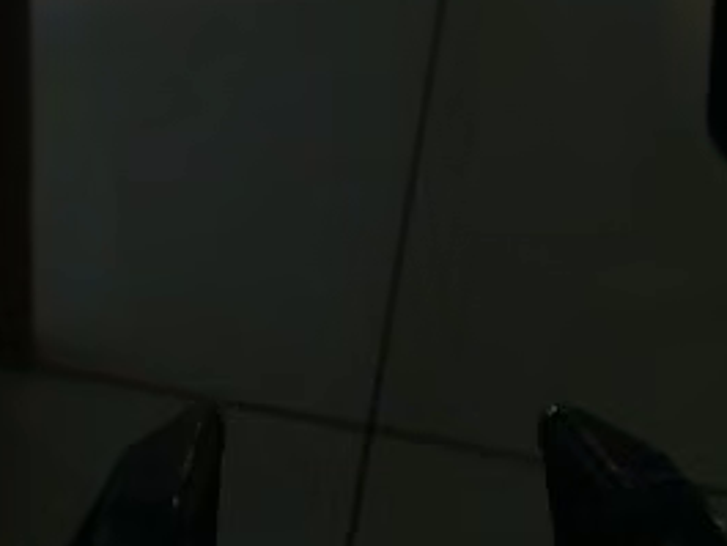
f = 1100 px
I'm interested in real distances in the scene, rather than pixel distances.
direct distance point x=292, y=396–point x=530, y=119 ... 10.6 in.
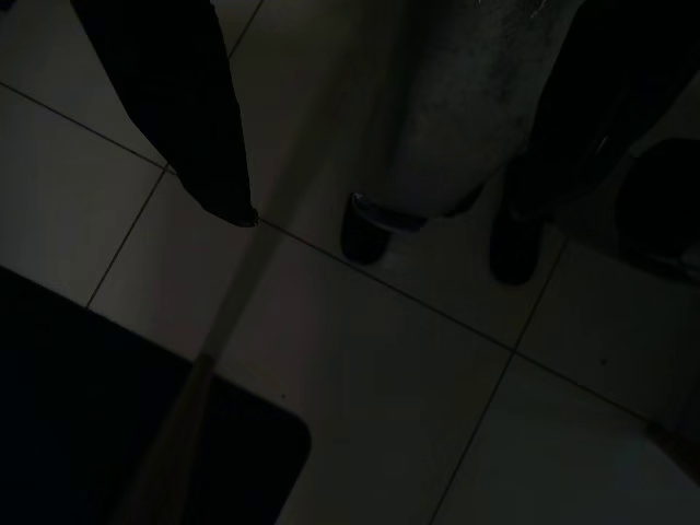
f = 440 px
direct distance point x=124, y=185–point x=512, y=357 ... 24.9 in.
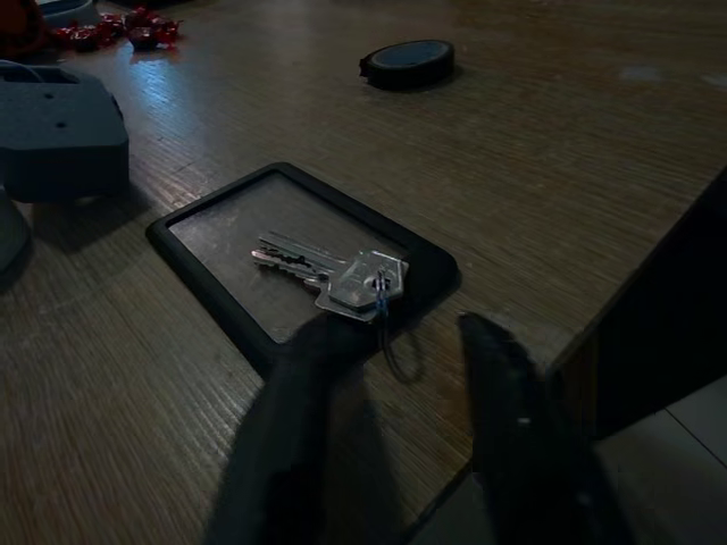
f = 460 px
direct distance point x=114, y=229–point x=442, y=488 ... 6.4 in.
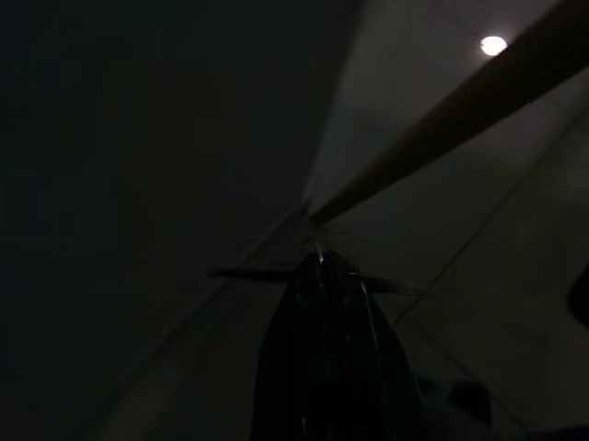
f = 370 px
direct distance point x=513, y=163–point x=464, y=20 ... 13.8 in.
